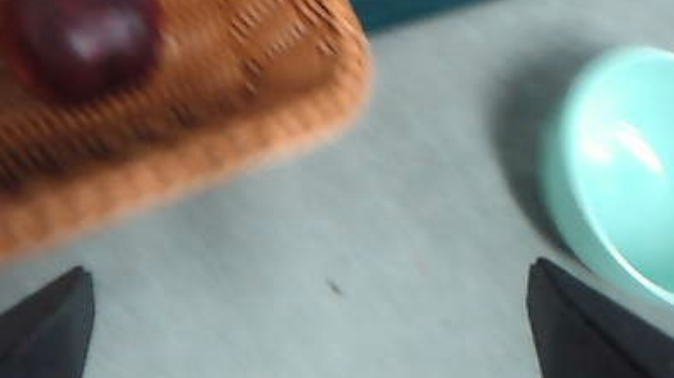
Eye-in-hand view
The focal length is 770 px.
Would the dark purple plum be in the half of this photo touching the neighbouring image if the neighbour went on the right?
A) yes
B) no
B
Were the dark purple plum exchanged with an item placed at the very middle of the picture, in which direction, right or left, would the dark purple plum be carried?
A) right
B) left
A
